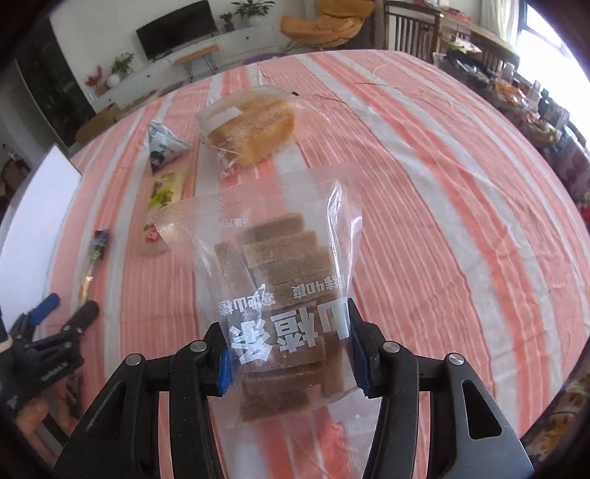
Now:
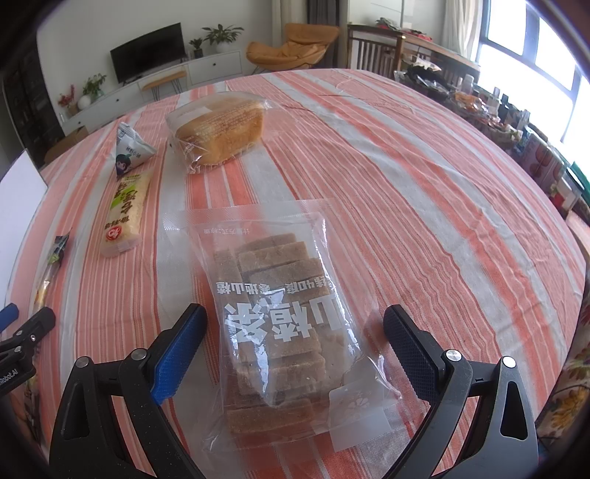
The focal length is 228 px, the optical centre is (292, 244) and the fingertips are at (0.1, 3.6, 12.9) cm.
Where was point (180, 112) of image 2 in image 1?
[211, 111]
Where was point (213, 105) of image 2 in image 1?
[244, 105]
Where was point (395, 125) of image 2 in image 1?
[431, 122]
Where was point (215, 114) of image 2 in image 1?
[245, 117]
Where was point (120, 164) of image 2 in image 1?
[154, 160]
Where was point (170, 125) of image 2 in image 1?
[201, 125]
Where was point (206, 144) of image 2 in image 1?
[238, 148]
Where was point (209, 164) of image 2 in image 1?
[242, 166]
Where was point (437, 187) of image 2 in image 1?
[465, 199]
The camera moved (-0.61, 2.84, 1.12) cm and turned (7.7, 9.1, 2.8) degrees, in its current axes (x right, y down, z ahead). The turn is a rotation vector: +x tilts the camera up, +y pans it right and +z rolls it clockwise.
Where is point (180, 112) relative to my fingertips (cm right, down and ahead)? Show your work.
Match in image 1: (211, 111)
Lens distortion: too large to triangulate
Estimated depth ≈ 17.2 cm
Right of the camera ≈ -10.6 cm
Down from the camera ≈ -12.6 cm
From the fingertips = (right, down, depth) − fingertips = (-10.6, -12.6, 17.2) − (0.1, 3.6, 12.9) = (-10.7, -16.2, 4.3) cm
Is that point where the fingertips would close? no
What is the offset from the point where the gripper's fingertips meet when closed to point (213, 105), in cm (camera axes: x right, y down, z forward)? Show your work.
Match in image 1: (244, 105)
Lens distortion: too large to triangulate
Estimated depth ≈ 17.4 cm
Right of the camera ≈ -7.3 cm
Down from the camera ≈ -12.9 cm
From the fingertips = (right, down, depth) − fingertips = (-7.3, -12.9, 17.4) − (0.1, 3.6, 12.9) = (-7.4, -16.5, 4.5) cm
Is that point where the fingertips would close? no
